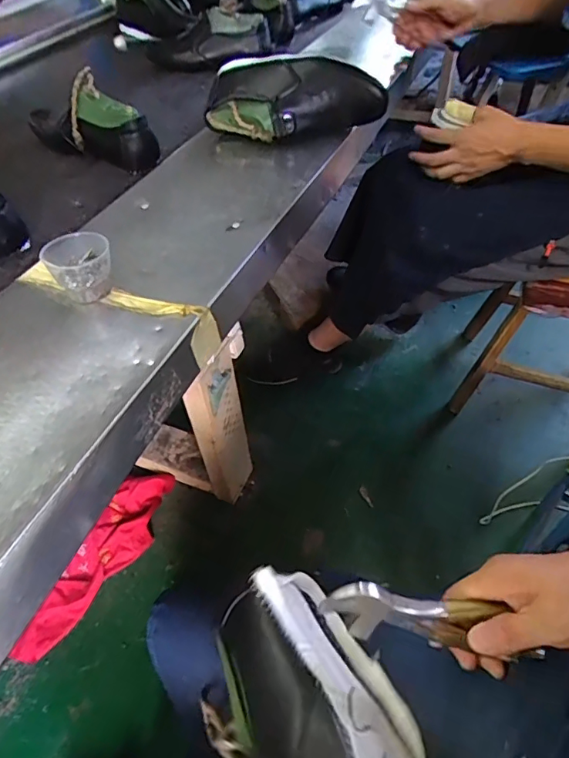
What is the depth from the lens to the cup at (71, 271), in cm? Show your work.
Edges: (81, 231), (81, 303)
Actual size across the line of sight ≈ 7.3 cm
Size in pixels = 303 − 231 = 72 px
Focal length ≈ 500 px
Depth = focal length × actual size ÷ size in pixels = 500 × 7.3 ÷ 72 = 50.7 cm
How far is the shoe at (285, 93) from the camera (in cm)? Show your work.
Edges: (205, 105), (386, 88)
Actual size across the line of sight ≈ 25.7 cm
Size in pixels = √((386 − 205)² + (105 − 88)²) = 182 px
Depth = focal length × actual size ÷ size in pixels = 500 × 25.7 ÷ 182 = 70.6 cm
